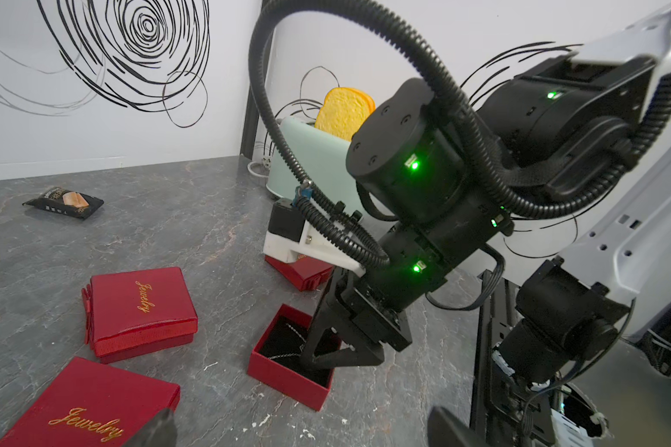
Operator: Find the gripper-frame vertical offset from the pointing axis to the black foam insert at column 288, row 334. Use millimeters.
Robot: The gripper should go 132 mm down.
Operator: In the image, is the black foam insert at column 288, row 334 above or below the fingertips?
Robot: In the image, the black foam insert at column 288, row 334 is above the fingertips.
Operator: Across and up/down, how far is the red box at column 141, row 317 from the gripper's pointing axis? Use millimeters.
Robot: Go 149 mm left and 83 mm down.
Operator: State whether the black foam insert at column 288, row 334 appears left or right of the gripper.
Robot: left
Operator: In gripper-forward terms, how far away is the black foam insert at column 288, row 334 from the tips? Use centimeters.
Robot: Something like 18.6 cm.
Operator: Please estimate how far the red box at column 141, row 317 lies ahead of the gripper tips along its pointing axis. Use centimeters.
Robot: 15.4 cm in the pointing direction.
